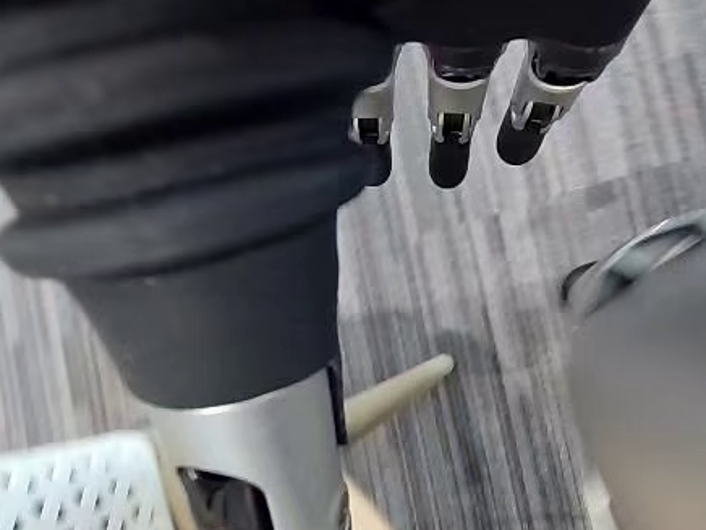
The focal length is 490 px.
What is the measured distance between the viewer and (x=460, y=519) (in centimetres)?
58.0

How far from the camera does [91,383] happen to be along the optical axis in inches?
31.66

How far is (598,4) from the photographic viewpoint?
0.073 metres

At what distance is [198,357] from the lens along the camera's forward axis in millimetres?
67

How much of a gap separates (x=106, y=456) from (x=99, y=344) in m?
0.687

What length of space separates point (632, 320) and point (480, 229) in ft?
1.419

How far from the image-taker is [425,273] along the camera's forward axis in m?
0.627

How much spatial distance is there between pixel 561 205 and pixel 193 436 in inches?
22.86

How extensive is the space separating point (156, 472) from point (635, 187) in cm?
56.0

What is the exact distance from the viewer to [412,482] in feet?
1.985

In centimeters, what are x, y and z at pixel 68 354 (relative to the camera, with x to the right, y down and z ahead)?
(-47.5, 15.0, 82.6)

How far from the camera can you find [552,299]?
56.9 cm

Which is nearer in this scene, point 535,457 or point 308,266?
point 308,266

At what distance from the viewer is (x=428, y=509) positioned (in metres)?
0.595

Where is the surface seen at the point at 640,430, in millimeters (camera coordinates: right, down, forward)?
(97, 56, 156)

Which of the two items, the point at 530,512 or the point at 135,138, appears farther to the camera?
the point at 530,512

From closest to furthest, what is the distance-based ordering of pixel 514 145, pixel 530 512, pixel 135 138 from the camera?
pixel 135 138 < pixel 514 145 < pixel 530 512

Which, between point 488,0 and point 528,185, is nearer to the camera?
point 488,0

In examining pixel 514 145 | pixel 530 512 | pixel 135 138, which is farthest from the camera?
pixel 530 512

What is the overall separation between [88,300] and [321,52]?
0.045 m

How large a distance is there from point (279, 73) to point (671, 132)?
2.049 feet

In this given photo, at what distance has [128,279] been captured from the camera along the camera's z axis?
63 mm

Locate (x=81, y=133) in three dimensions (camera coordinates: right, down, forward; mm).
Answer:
(-28, -13, 52)
